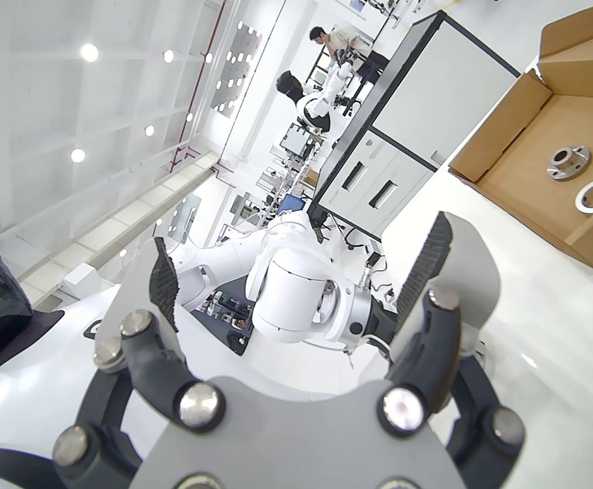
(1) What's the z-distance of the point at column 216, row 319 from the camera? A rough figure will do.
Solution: Approximately 513 centimeters.
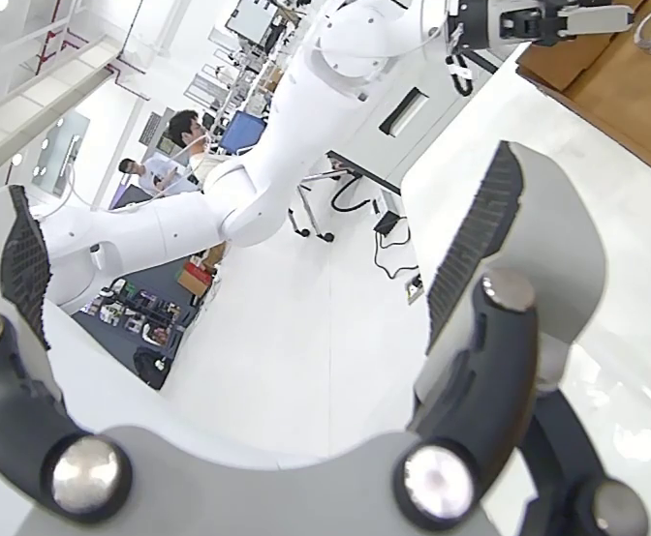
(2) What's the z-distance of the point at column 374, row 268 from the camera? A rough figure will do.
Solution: Approximately 238 centimeters.
